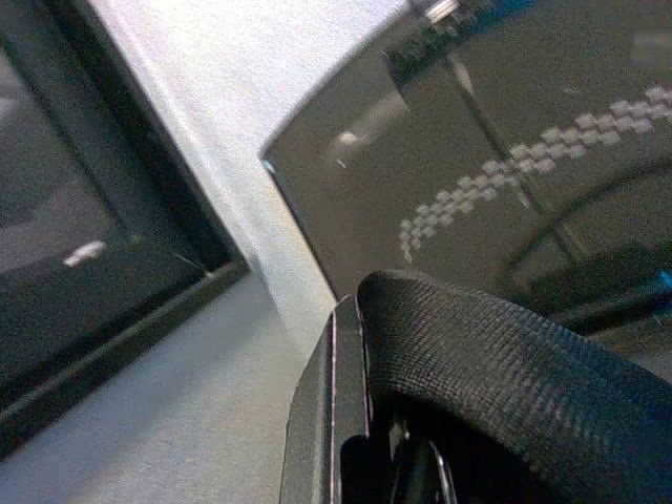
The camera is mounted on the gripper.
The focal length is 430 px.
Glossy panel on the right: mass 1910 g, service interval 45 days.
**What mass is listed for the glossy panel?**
The glossy panel's listed mass is 1910 g.

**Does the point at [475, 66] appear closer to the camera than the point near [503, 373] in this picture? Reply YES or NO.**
NO

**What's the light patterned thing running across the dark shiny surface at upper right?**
A checkered band

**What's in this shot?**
A tilted close-up shows a light wall with a dark framed pane on the left, a dark glossy panel with a checkered band on the right, and a black textured part in front.

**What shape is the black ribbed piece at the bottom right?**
It's a curved strip that bends over at its left end.

